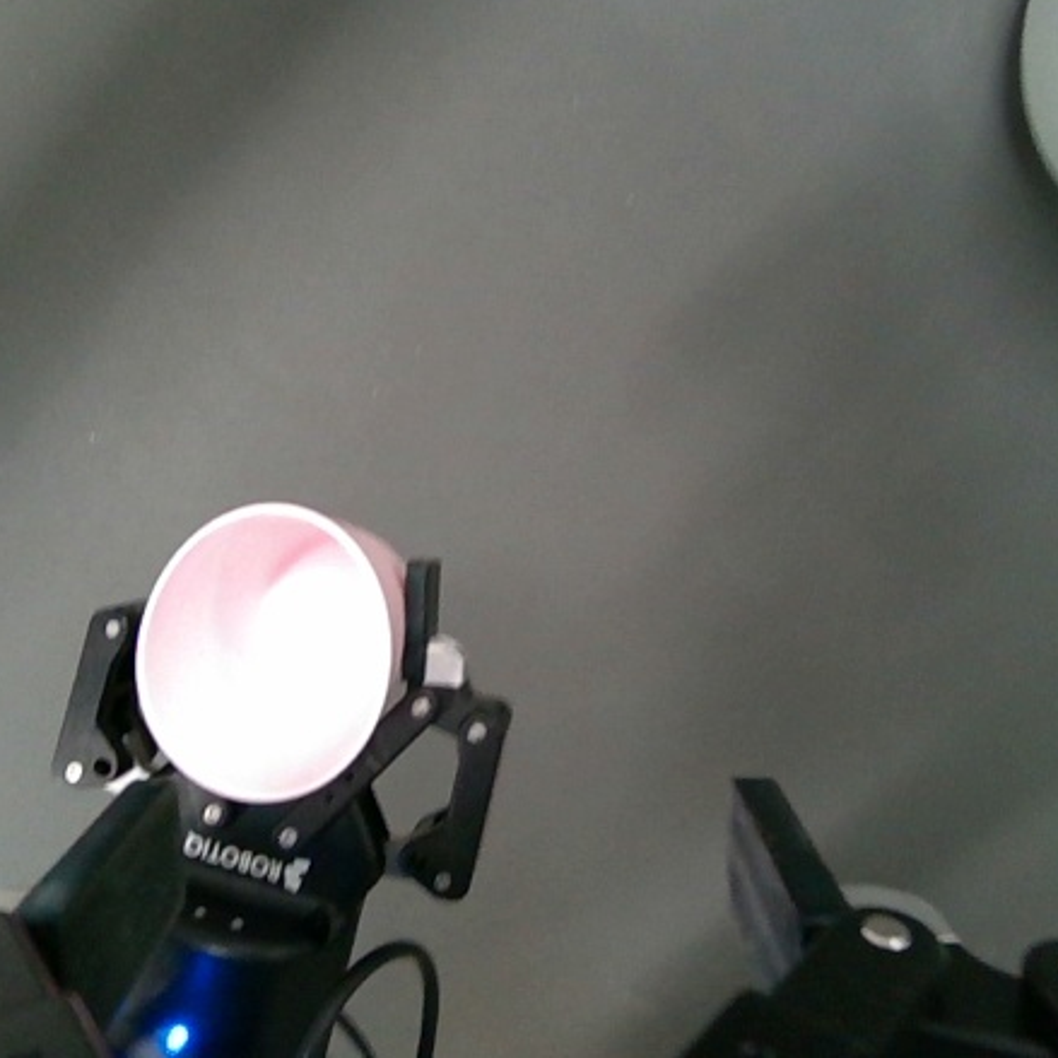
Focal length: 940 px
Q1. What is the depth value of the pink cup at <275, 618>, in inches? Roughly is fine.
A1. It's roughly 12 in from the lens.

Q2. Teleop here, how wide is the pink cup at <275, 618> so I can set the jaws, in inches? Roughly is fine.
A2. 3 in

